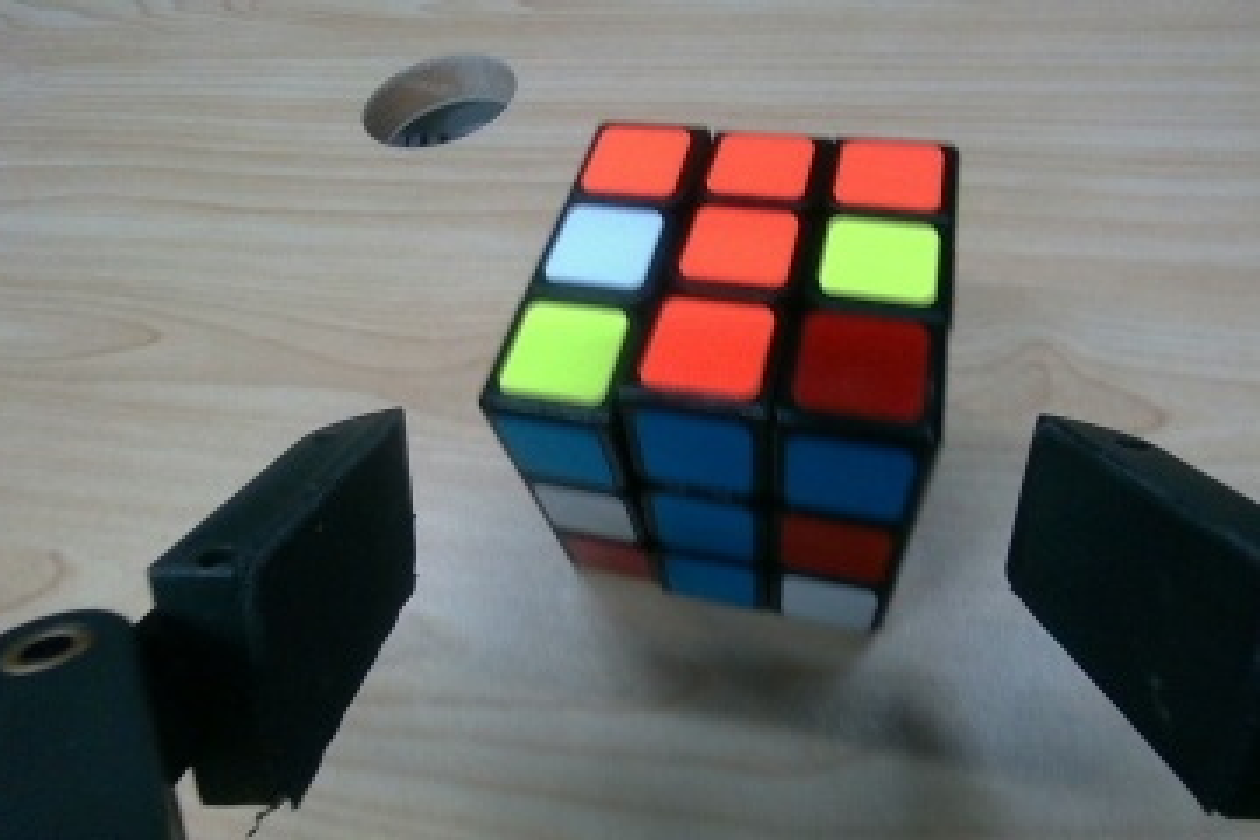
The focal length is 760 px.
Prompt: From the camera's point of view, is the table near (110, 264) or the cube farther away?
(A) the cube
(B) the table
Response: B

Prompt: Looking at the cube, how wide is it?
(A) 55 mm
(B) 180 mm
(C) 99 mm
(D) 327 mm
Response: A

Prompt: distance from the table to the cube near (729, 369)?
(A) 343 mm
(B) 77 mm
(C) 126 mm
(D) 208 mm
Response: D

